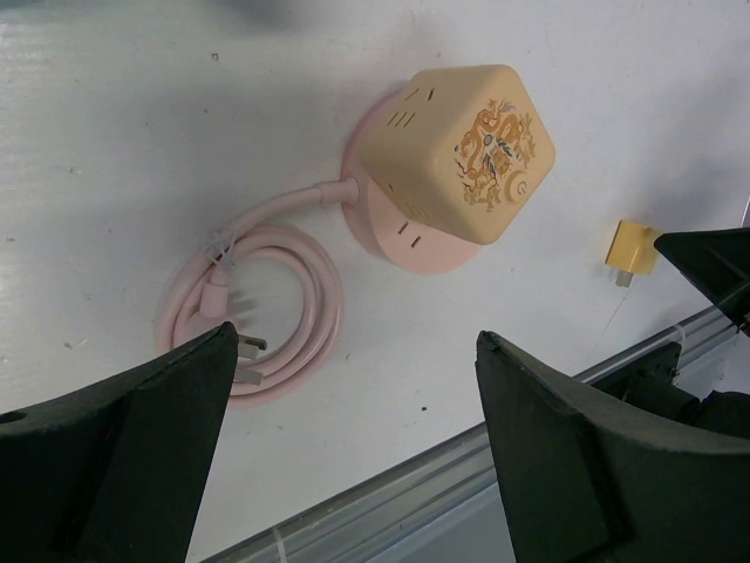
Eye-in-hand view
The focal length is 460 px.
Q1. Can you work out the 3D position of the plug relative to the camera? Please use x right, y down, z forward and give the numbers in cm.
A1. [22.6, -3.3, 39.4]

